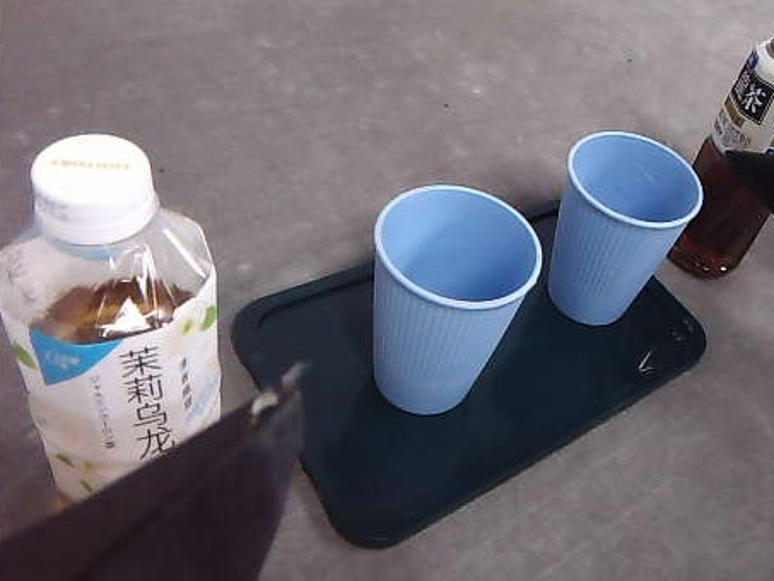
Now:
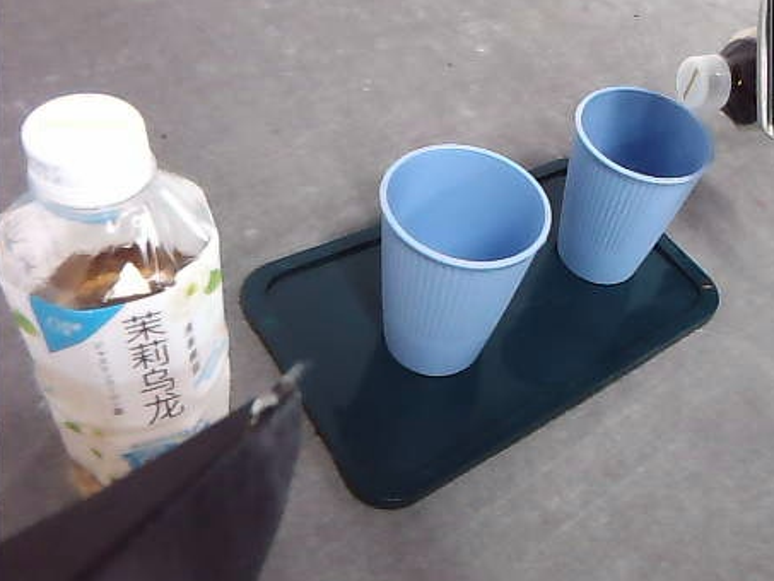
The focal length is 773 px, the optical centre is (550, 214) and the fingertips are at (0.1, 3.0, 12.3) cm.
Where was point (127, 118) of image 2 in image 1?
[134, 160]
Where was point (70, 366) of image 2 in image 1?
[66, 399]
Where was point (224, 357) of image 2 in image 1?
[216, 393]
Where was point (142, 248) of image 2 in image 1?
[142, 284]
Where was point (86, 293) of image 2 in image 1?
[85, 327]
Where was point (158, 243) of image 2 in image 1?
[157, 280]
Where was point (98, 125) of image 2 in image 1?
[106, 166]
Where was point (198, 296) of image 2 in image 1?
[194, 332]
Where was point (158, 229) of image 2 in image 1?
[158, 266]
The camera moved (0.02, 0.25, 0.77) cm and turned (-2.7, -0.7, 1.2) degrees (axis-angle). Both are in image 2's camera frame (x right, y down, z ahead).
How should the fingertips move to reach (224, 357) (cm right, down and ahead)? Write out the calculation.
In image 1: (216, 393)
Lens distortion: small, but the shift is too small to rely on once the turn is undone
Estimated depth: about 28.7 cm
Right of the camera = (x - centre x) * depth / focal length = (224 - 550) * 28.7 / 773 = -12.1 cm
Down from the camera = (y - centre y) * depth / focal length = (357 - 214) * 28.7 / 773 = 5.3 cm
From the fingertips = (right, down, depth) - fingertips = (-12.1, 5.3, 28.7) - (0.1, 3.0, 12.3) = (-12.2, 2.3, 16.4) cm
Between the fingers? no
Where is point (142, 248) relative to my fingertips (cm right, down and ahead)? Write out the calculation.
In image 1: (142, 284)
Lens distortion: small, but the shift is too small to rely on once the turn is undone
Estimated depth: about 23.3 cm
Right of the camera = (x - centre x) * depth / focal length = (142 - 550) * 23.3 / 773 = -12.3 cm
Down from the camera = (y - centre y) * depth / focal length = (248 - 214) * 23.3 / 773 = 1.0 cm
From the fingertips = (right, down, depth) - fingertips = (-12.3, 1.0, 23.3) - (0.1, 3.0, 12.3) = (-12.4, -2.0, 11.0) cm
Between the fingers? no
